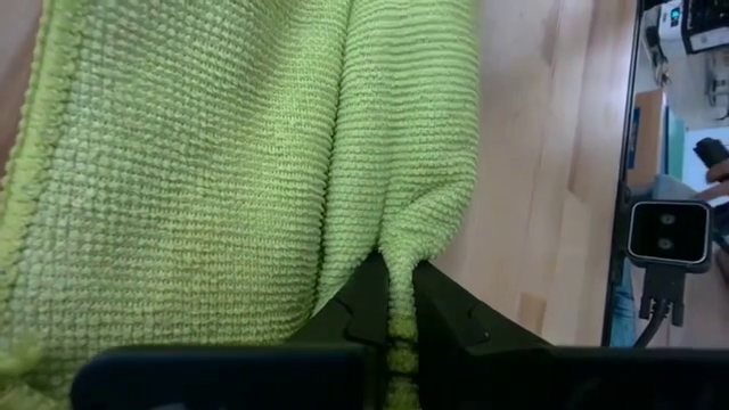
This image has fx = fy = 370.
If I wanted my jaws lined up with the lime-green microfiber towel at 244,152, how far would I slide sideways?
Probably 0.04 meters to the left.
